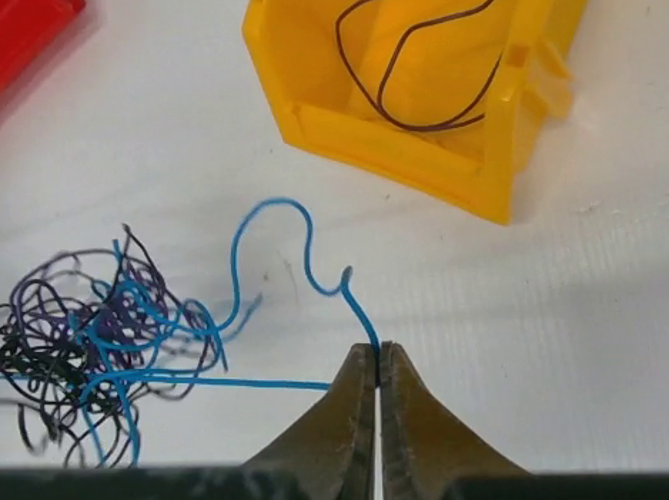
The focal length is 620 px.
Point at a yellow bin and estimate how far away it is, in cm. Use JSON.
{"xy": [484, 17], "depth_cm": 28.3}
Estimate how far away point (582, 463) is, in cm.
27.1
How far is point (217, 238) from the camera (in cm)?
36.2
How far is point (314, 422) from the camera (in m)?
0.09
